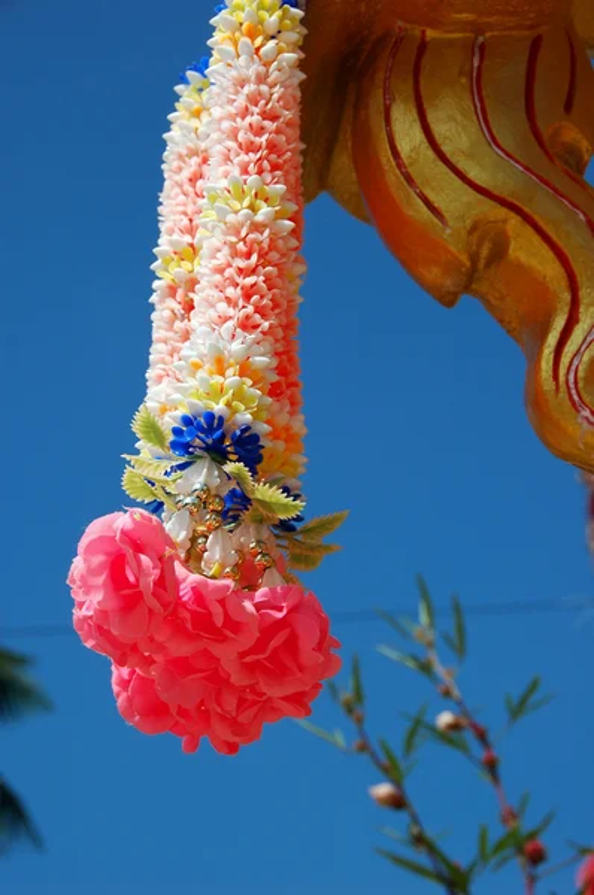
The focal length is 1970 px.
Give me the width of the blue flower at x=200, y=436, please.
about 2.2 cm
What's the camera's distance to the blue flower at x=200, y=436?
about 83.2 cm
Camera-to-green foliage at x=152, y=467 range?
about 84.3 cm
Not the length, the width: how wide is the pink flower ball at x=123, y=582?
about 4.4 cm
